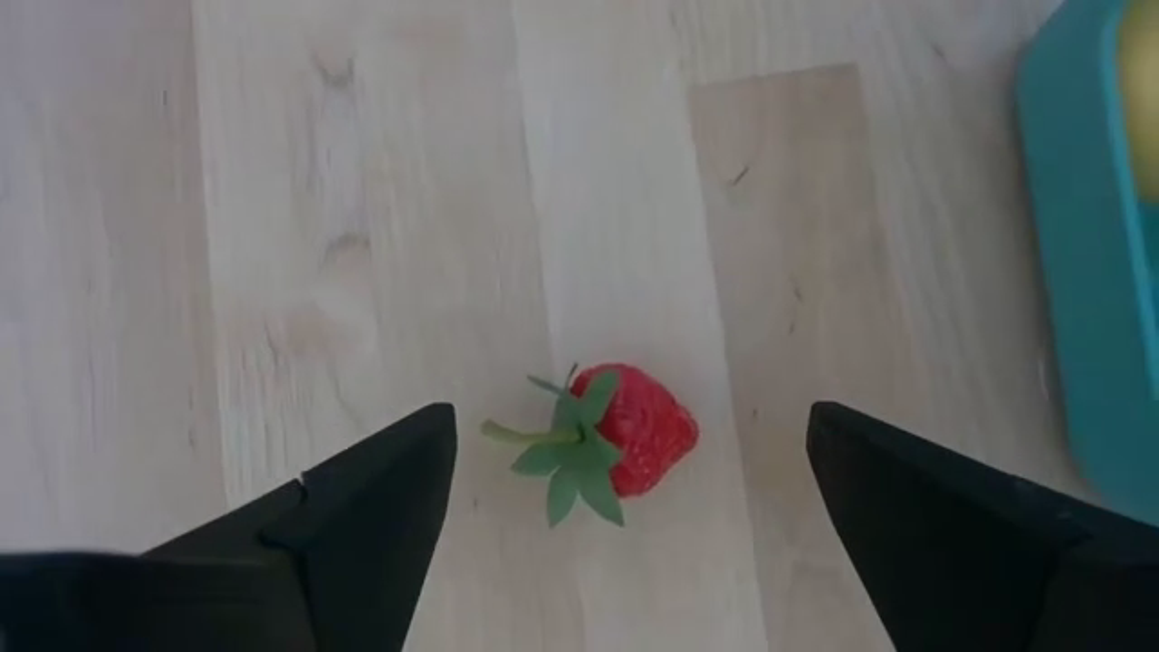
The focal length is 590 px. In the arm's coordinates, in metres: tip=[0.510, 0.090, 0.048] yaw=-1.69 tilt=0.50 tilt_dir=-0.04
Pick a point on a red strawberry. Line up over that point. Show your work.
Red strawberry: pixel (625, 431)
Going straight down, the gripper lands at: (635, 431)
Offset right in the image ≈ -0.002 m
Offset up in the image ≈ 0.000 m
Image right, in the arm's axes = (cos(yaw), sin(yaw)) = (cos(-1.69), sin(-1.69)) = (-0.119, -0.993)
Image up, in the arm's axes = (-sin(yaw), cos(yaw)) = (0.993, -0.119)
Move = offset right · image right + offset up · image up = -0.002 · (-0.119, -0.993) + 0.000 · (0.993, -0.119) = (0.000, 0.002) m
Target = tip + move = (0.510, 0.090) + (0.000, 0.002) = (0.510, 0.092) m
Length of the move = √(0.000² + 0.002²) = 0.002 m
Lined up before moving (within 0.02 m)? 0.002 < 0.02, so yes
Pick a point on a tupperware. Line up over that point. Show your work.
Tupperware: pixel (1087, 272)
Going straight down, the gripper lands at: (635, 431)
Offset right in the image ≈ 0.105 m
Offset up in the image ≈ 0.035 m
Image right, in the arm's axes = (cos(yaw), sin(yaw)) = (cos(-1.69), sin(-1.69)) = (-0.119, -0.993)
Image up, in the arm's axes = (-sin(yaw), cos(yaw)) = (0.993, -0.119)
Move = offset right · image right + offset up · image up = 0.105 · (-0.119, -0.993) + 0.035 · (0.993, -0.119) = (0.022, -0.108) m
Target = tip + move = (0.510, 0.090) + (0.022, -0.108) = (0.532, -0.018) m
Length of the move = √(0.022² + (-0.108)²) = 0.110 m
Lined up before moving (within 0.02 m)? 0.110 ≥ 0.02, so no
